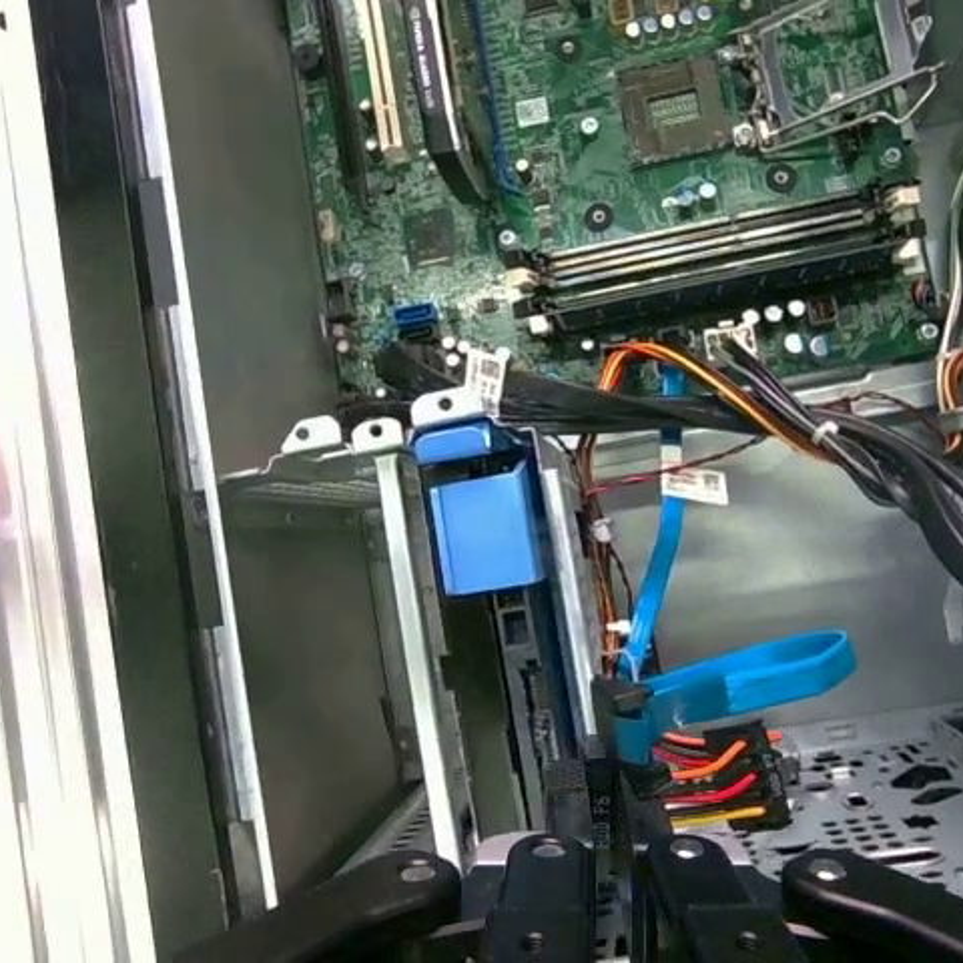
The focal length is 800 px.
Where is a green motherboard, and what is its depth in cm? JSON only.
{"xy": [608, 191], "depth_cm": 33.0}
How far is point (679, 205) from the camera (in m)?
0.324
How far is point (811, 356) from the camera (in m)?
0.314
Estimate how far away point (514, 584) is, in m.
0.186
